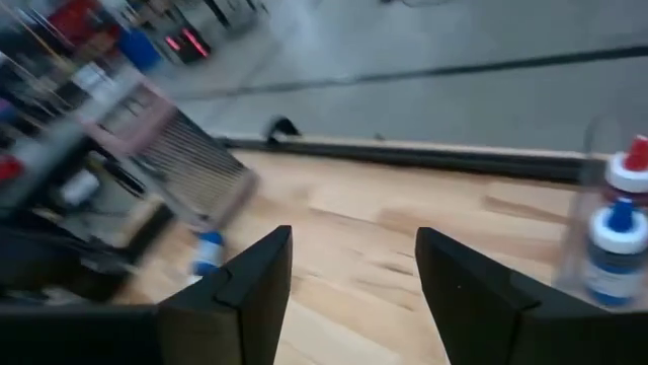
<question>If you spun the picture half a turn, which of the blue-capped bottle at (618, 243) or the red-capped bottle at (626, 171) would sit higher in the frame?</question>
<answer>The blue-capped bottle.</answer>
<question>Splitting the image down the middle, would the right piece hold less or more of the blue cap at (620, 222) than the left piece?</question>
<answer>More.</answer>
<question>After a horizontal flip of this frame, like a selfie preview, where would the red-capped bottle at (626, 171) appear: left or right?</question>
<answer>Left.</answer>
<question>If the photo were flipped upside down, which of the red-capped bottle at (626, 171) or the blue-capped bottle at (618, 243) would end up nearer the bottom edge?</question>
<answer>The red-capped bottle.</answer>
